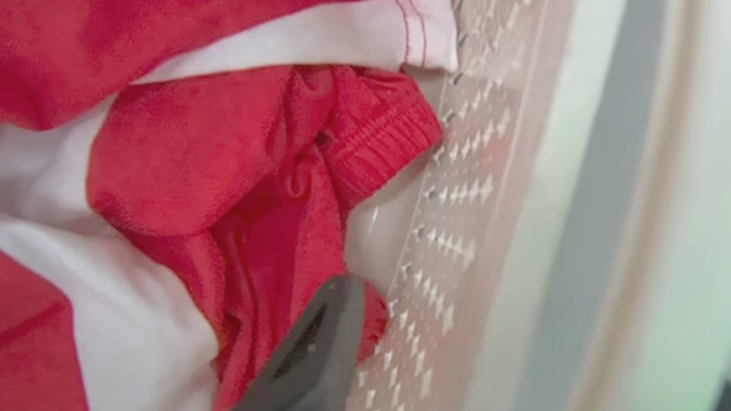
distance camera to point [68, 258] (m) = 0.171
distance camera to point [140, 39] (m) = 0.174
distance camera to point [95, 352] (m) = 0.175
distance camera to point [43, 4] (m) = 0.165
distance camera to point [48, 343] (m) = 0.175
